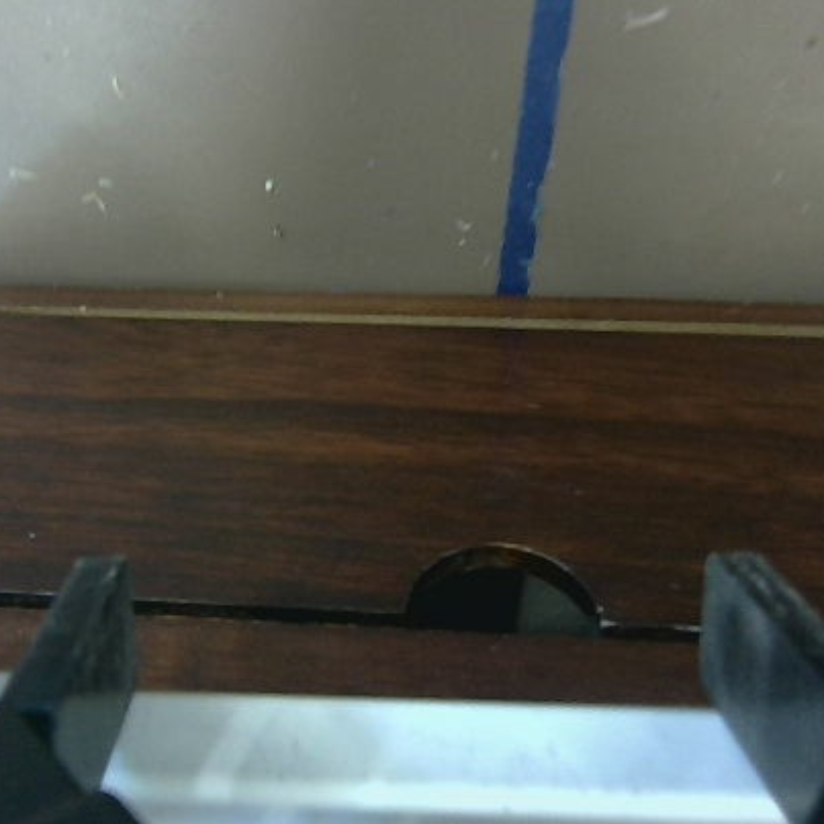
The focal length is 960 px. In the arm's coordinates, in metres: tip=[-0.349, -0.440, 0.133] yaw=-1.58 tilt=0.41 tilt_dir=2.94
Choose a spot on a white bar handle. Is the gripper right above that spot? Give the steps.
White bar handle: pixel (434, 747)
Spot straight below the gripper: (434, 191)
Gap right in the image ≈ 0.003 m
Gap up in the image ≈ -0.030 m
Image right, in the arm's axes = (cos(yaw), sin(yaw)) = (cos(-1.58), sin(-1.58)) = (-0.009, -1.000)
Image up, in the arm's axes = (-sin(yaw), cos(yaw)) = (1.000, -0.009)
Move = gap right · image right + gap up · image up = 0.003 · (-0.009, -1.000) + (-0.030) · (1.000, -0.009) = (-0.030, -0.003) m
Target = tip + move = (-0.349, -0.440) + (-0.030, -0.003) = (-0.379, -0.443) m
Length of the move = √((-0.030)² + (-0.003)²) = 0.030 m
Lined up (within 0.02 m)? 0.030 ≥ 0.02, so no
